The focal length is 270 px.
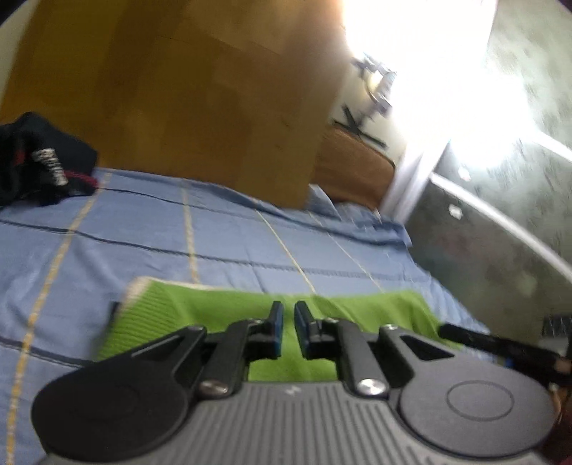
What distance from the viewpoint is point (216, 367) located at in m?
0.067

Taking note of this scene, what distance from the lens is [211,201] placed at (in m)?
0.474

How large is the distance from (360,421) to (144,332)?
13.5 centimetres

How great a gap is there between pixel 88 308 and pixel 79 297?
15 mm

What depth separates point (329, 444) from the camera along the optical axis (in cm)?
4.0

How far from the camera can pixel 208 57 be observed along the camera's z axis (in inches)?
15.63

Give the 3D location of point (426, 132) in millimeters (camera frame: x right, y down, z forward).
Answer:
(424, -359, 717)

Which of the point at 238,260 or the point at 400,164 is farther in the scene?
the point at 400,164

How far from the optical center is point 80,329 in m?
0.145

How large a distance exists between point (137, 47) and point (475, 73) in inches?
35.33

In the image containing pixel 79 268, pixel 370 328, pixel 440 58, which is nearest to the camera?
pixel 79 268

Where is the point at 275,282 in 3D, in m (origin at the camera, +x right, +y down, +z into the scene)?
(-0.022, 0.045, 0.324)

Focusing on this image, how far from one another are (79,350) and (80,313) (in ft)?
0.116

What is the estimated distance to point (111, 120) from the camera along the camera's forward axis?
36.9cm

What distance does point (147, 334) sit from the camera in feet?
0.439

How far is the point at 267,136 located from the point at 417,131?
51.4 centimetres

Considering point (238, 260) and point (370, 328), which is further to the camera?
point (238, 260)

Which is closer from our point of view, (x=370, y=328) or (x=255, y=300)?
(x=255, y=300)

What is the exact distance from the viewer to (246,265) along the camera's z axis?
1.088 ft

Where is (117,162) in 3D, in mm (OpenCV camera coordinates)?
(-335, -157, 410)

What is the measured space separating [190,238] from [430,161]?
2.352ft

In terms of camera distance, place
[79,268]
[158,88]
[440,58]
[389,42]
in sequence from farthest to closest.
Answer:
[440,58]
[389,42]
[158,88]
[79,268]

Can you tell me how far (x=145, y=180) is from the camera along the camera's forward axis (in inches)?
16.88
